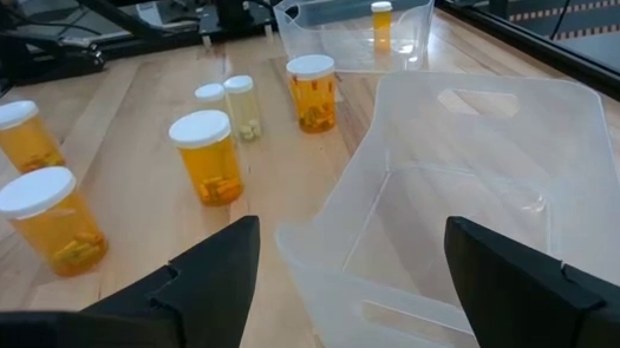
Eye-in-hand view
more distant: point column 176, row 15 or the standing bottles at column 208, row 156 = point column 176, row 15
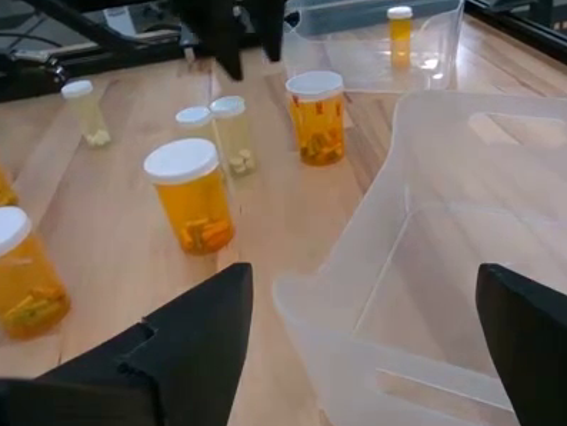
more distant: point column 146, row 253 or point column 552, row 340 = point column 146, row 253
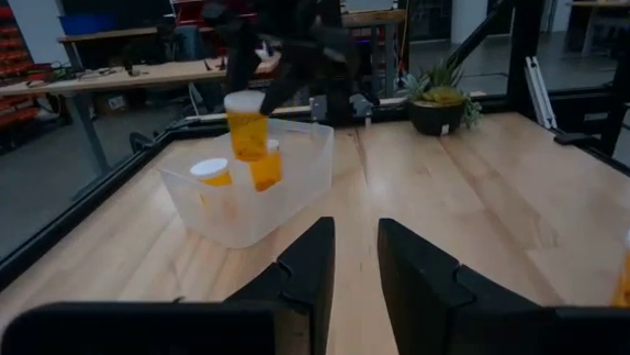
more distant: point column 393, row 82 or point column 438, row 73 = point column 393, row 82
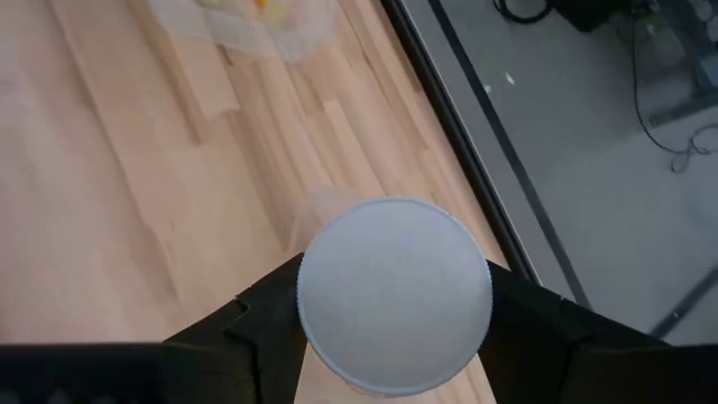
more distant: the white cap at column 392, row 294 or point column 660, row 194 = point column 660, row 194
